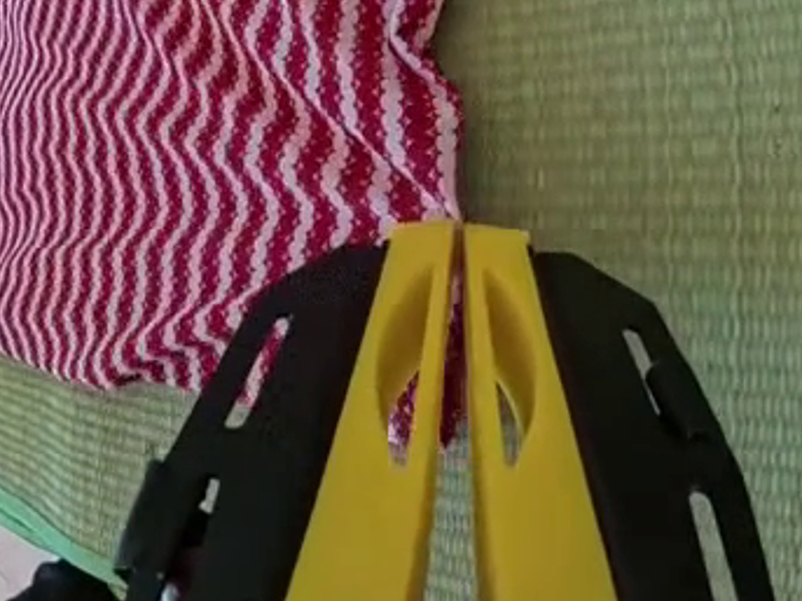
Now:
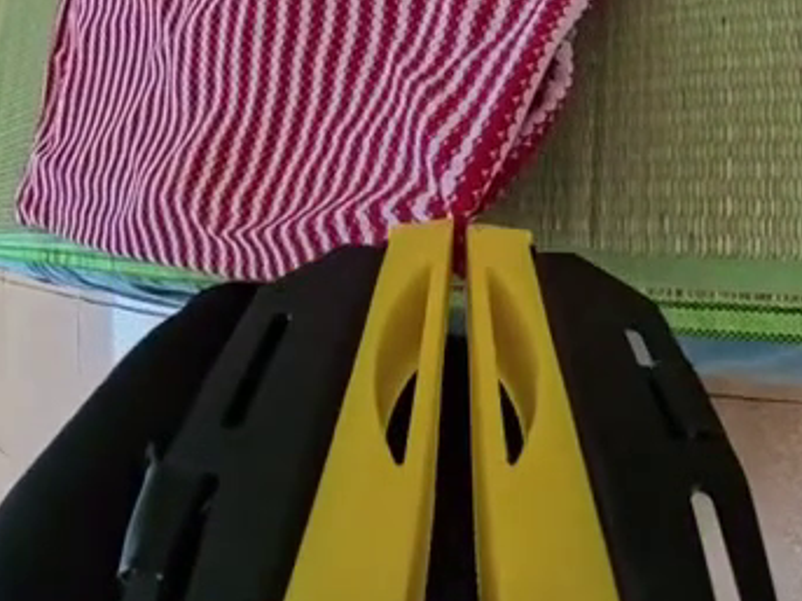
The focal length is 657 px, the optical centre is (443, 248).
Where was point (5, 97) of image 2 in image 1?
out of view
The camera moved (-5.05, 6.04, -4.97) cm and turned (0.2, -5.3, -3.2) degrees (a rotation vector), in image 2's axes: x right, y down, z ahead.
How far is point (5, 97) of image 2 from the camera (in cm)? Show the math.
Same point in image 1: out of view, so can't triangulate
Estimated depth ~ 60.6 cm
